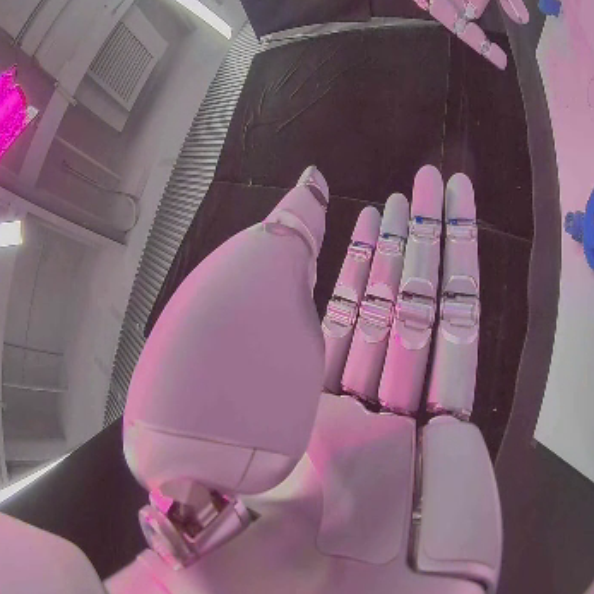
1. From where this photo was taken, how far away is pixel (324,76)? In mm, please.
The depth is 847 millimetres.
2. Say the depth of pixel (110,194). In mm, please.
The depth is 1552 millimetres.
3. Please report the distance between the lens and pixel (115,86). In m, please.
Its depth is about 1.245 metres.
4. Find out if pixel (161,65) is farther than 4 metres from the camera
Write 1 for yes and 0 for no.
0
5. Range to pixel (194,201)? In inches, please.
I'd estimate 45.7 inches.
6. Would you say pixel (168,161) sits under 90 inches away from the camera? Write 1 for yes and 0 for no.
1
